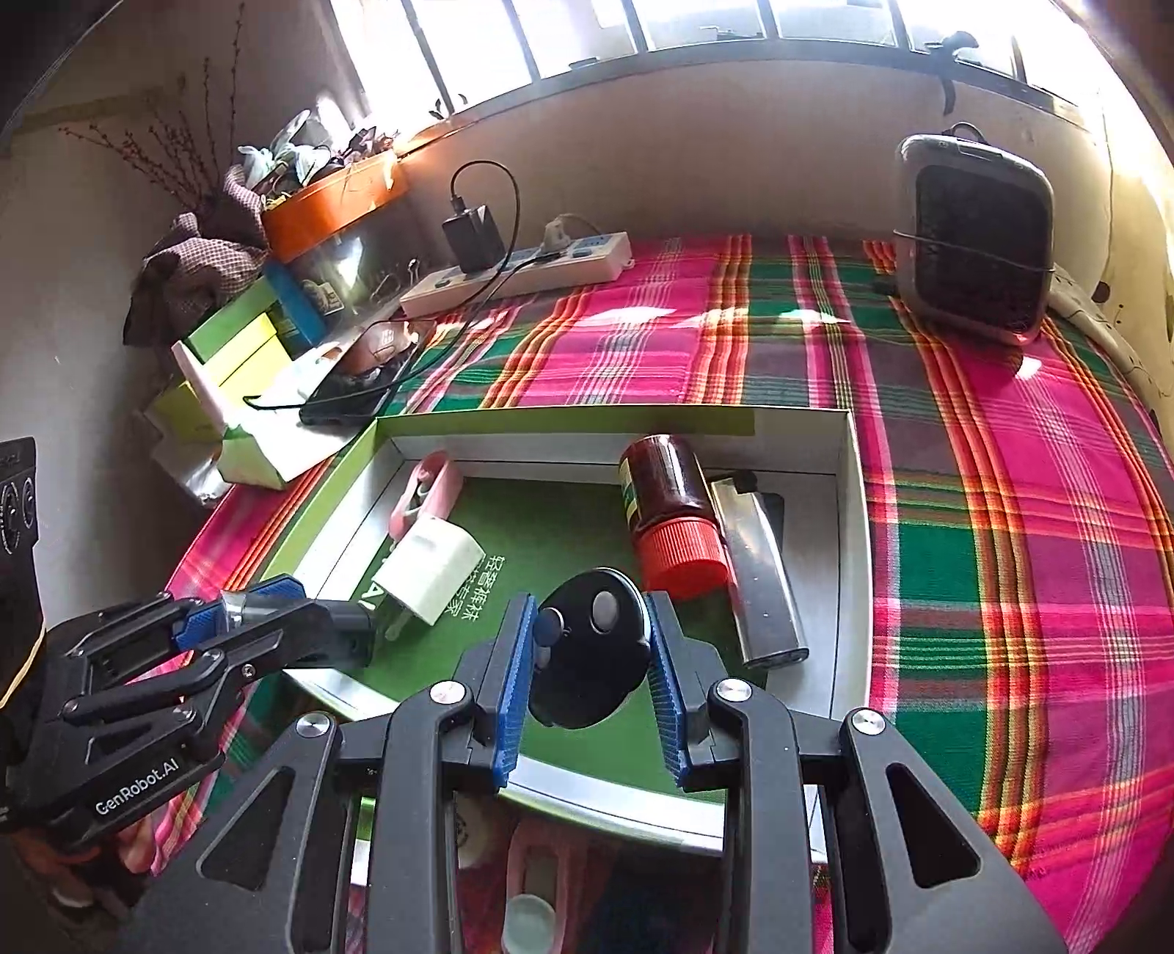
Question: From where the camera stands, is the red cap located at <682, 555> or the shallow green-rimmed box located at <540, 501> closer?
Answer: The red cap.

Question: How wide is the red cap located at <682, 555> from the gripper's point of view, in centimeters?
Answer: 2.7 cm.

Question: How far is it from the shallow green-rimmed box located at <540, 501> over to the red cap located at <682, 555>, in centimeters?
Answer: 8.9 cm.

